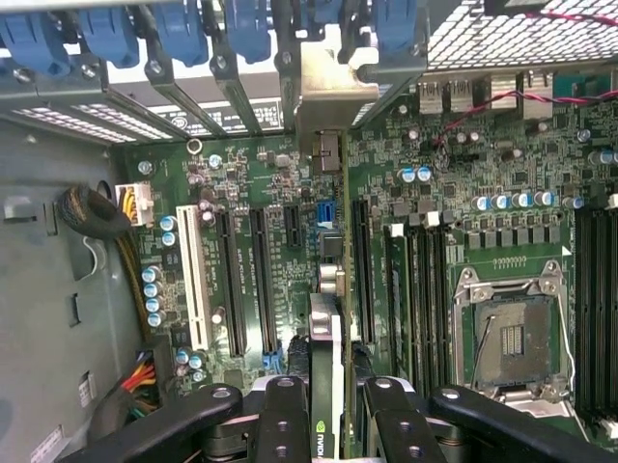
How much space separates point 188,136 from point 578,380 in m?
0.294

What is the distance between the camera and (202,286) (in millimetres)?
227

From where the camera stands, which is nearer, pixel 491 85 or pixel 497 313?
pixel 491 85

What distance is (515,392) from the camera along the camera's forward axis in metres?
0.247

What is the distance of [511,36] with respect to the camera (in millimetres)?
153

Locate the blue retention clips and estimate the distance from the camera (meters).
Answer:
[246, 24], 0.104 meters

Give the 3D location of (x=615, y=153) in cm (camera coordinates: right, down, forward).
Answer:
(19.0, -5.1, 23.3)

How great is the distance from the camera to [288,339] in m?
0.239

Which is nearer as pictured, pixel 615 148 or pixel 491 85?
pixel 491 85

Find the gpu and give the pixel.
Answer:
(326, 318)

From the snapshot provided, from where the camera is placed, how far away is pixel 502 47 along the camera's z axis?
0.166m

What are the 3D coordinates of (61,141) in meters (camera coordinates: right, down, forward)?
(-0.113, -0.043, 0.172)

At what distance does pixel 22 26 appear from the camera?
0.325ft

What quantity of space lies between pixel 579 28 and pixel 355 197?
129 mm

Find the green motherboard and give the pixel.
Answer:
[454,174]

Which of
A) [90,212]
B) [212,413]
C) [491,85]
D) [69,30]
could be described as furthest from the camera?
[491,85]

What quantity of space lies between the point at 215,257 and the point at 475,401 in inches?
6.83

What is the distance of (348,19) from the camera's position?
4.56 inches

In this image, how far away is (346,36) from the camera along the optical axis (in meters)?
0.118

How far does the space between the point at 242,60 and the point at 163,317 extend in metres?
0.170

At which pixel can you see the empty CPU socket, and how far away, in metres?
(507, 338), 0.245 metres
